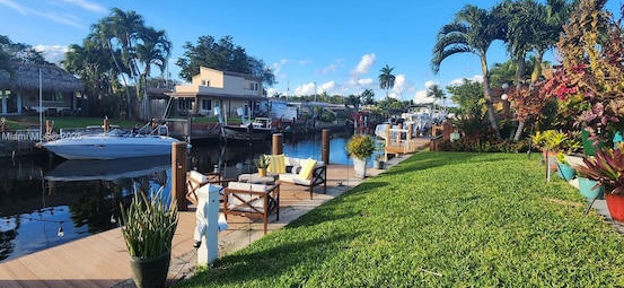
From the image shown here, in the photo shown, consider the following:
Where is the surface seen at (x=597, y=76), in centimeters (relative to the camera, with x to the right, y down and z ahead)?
(328, -78, 417)

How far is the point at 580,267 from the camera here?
3.31 m

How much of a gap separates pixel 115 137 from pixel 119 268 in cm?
1581

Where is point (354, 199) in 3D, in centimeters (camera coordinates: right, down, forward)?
(82, 107, 691)

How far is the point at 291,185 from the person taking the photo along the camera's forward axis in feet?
29.0

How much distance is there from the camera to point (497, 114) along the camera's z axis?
16896 mm

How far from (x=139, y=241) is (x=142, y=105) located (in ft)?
102

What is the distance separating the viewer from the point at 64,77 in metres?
27.7

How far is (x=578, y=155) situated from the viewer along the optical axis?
7022 mm

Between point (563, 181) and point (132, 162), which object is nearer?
point (563, 181)

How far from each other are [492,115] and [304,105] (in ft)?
111

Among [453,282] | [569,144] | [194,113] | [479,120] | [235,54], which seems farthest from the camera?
[235,54]

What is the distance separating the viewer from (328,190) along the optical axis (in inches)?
338

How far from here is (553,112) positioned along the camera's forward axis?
12685mm

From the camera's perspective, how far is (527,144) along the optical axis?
13.5 meters

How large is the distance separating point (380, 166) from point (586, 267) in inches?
326

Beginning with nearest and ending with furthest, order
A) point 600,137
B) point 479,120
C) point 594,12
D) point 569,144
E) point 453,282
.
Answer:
1. point 453,282
2. point 600,137
3. point 594,12
4. point 569,144
5. point 479,120

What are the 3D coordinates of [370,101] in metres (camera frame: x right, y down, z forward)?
(12.85, -9.49, 78.25)

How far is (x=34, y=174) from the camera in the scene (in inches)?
562

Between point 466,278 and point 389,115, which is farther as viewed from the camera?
point 389,115

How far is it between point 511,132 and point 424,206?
1171cm

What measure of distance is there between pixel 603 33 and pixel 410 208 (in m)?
4.89
